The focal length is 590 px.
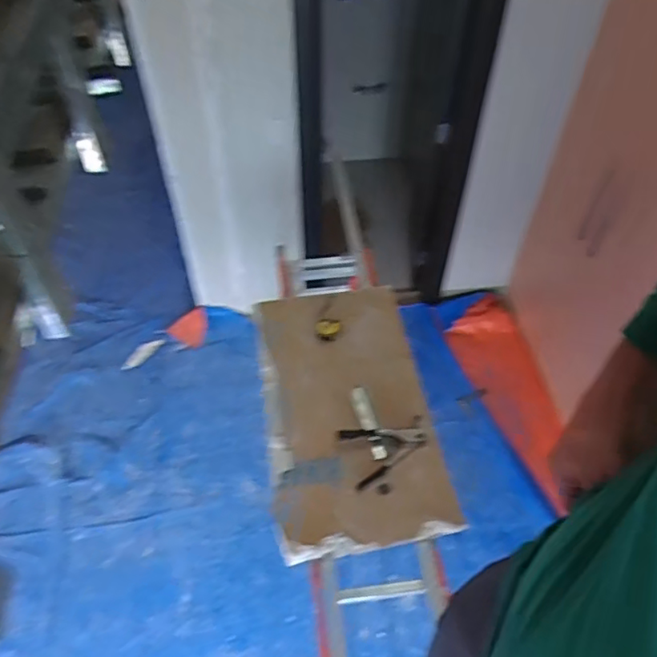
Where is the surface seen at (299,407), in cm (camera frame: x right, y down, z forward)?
(-8.3, 22.4, 167.5)

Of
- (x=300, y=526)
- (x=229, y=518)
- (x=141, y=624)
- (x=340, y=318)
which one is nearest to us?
(x=300, y=526)

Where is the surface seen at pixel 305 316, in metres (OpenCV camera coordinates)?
(-0.071, -0.036, 1.828)

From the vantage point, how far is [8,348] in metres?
0.556

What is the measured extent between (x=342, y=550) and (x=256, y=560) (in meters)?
1.243

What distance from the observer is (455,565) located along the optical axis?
2497 millimetres

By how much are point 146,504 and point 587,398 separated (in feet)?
8.553

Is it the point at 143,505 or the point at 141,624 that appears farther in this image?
the point at 143,505

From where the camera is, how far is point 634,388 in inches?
18.47

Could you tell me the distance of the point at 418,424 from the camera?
1620 mm

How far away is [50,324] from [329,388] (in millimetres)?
1160

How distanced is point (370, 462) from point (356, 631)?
1126 mm

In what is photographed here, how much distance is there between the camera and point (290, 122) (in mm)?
2545

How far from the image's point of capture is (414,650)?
92.75 inches

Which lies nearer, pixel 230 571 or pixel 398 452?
pixel 398 452

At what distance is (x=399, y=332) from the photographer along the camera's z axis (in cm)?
186.8

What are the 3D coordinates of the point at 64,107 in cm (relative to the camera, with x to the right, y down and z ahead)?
(-33.5, -28.0, 74.9)

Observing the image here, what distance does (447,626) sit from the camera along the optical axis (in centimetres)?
61.4

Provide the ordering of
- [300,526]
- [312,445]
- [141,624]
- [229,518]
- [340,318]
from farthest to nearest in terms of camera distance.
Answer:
[229,518] > [141,624] > [340,318] > [312,445] > [300,526]

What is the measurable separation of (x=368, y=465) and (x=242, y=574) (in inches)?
48.01

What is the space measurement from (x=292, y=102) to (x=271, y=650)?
2.239 metres

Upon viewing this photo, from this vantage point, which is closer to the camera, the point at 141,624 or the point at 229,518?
the point at 141,624

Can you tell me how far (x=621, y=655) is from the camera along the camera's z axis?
0.275m
